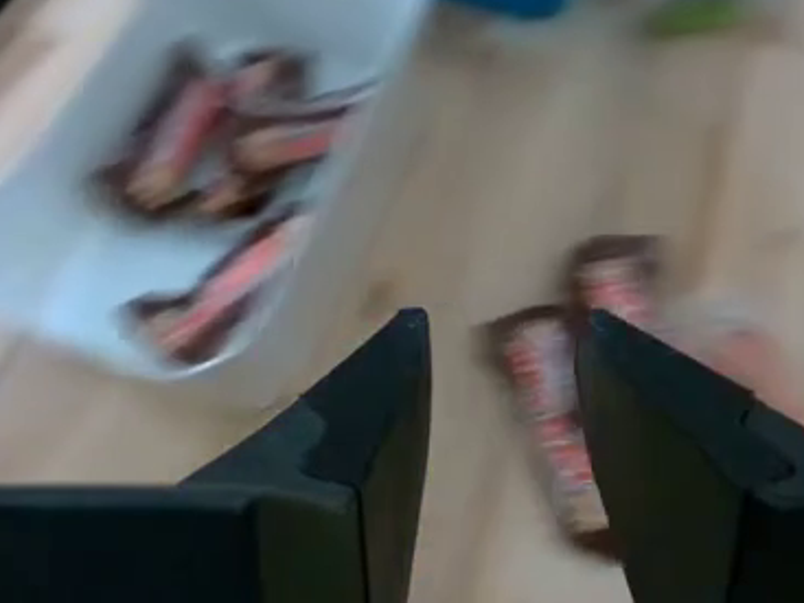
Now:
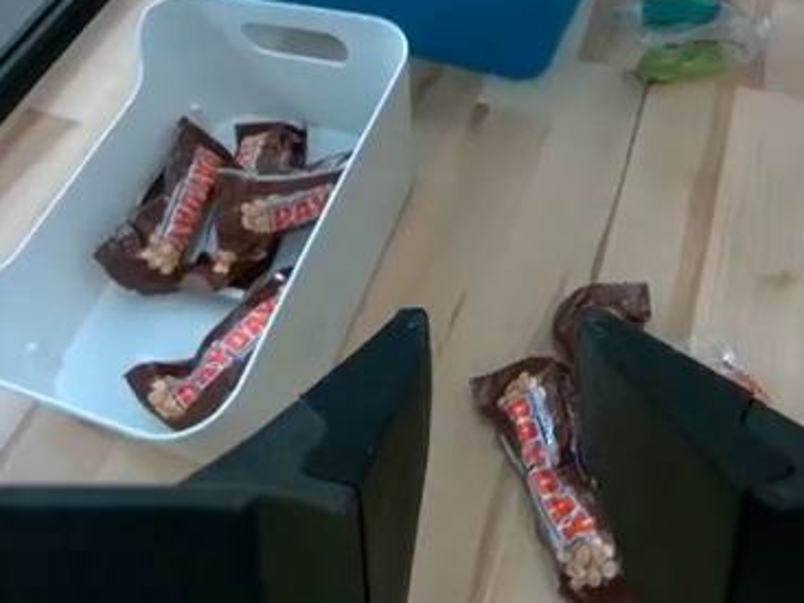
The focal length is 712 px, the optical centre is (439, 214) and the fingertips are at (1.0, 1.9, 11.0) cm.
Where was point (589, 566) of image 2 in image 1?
[590, 512]
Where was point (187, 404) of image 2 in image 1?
[187, 340]
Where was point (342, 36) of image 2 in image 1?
out of view
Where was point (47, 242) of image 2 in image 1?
[36, 166]
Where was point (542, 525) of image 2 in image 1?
[545, 472]
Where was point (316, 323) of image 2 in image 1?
[325, 263]
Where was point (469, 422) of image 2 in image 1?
[474, 367]
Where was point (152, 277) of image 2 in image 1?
[147, 208]
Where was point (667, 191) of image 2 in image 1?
[680, 144]
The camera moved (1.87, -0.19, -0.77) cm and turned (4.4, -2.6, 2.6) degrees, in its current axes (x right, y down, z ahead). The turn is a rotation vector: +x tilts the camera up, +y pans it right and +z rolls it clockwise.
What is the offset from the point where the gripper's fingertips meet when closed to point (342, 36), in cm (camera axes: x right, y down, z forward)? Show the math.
Match in image 1: out of view, so can't triangulate
Depth by eye: about 32.6 cm
Right of the camera = (x - centre x) * depth / focal length = (342 - 439) * 32.6 / 712 = -4.4 cm
Down from the camera = (y - centre y) * depth / focal length = (36 - 214) * 32.6 / 712 = -8.2 cm
From the fingertips = (right, down, depth) - fingertips = (-4.4, -8.2, 32.6) - (1.0, 1.9, 11.0) = (-5.4, -10.1, 21.6) cm
Would closing now pinch that exact spot? no
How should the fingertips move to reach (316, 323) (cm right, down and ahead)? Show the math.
Match in image 1: (325, 263)
Lens distortion: small
With the camera's turn undone = (325, 263) rotated by (-4.4, 2.6, -2.6) degrees = (361, 322)
Disparity in x = 361 - 316 = 45 px
Pixels from centre = 361 - 439 = -78 px
Depth = (focal length * move right - pixels from centre * move ahead) / disparity = (712 * 1.87 - (-78) * (-0.77)) / 45 = (1331.44 - 60.06) / 45 = 1271.38 / 45 = 28.3 cm
Right of the camera = (x - centre x) * depth / focal length = (316 - 439) * 28.3 / 712 = -4.9 cm
Down from the camera = (y - centre y) * depth / focal length = (323 - 214) * 28.3 / 712 = 4.3 cm
From the fingertips = (right, down, depth) - fingertips = (-4.9, 4.3, 28.3) - (1.0, 1.9, 11.0) = (-5.9, 2.4, 17.3) cm
Would closing now pinch that exact spot? no
